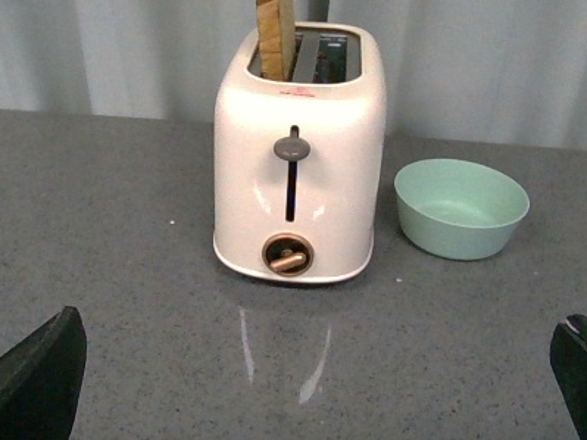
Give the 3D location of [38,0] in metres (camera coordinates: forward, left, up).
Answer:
(0.702, 0.315, 0.271)

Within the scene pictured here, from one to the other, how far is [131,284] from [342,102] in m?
0.227

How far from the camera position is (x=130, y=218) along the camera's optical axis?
1.852ft

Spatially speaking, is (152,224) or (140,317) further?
(152,224)

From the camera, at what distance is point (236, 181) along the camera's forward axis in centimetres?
42.8

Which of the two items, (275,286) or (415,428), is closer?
(415,428)

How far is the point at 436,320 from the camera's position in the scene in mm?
462

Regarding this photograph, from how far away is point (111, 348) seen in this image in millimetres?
418

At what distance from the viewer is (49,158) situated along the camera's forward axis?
665mm

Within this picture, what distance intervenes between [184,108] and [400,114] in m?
0.281

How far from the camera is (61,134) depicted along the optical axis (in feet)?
2.368

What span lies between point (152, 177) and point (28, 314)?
0.764 ft

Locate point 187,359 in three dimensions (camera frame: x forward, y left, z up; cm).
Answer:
(41.2, 7.5, -9.8)

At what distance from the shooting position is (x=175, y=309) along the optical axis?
456mm

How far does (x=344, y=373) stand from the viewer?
0.410m

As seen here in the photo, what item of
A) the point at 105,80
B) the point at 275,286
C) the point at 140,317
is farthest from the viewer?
the point at 105,80

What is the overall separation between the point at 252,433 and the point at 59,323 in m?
0.298

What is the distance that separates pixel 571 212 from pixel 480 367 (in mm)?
267

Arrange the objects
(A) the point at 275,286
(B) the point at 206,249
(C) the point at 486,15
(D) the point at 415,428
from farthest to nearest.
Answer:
1. (C) the point at 486,15
2. (B) the point at 206,249
3. (A) the point at 275,286
4. (D) the point at 415,428

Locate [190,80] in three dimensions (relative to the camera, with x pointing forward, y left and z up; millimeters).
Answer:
(748, 133, 180)

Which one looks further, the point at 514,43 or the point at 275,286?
the point at 514,43

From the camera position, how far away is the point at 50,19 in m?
0.715

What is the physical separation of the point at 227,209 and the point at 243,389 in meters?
0.133
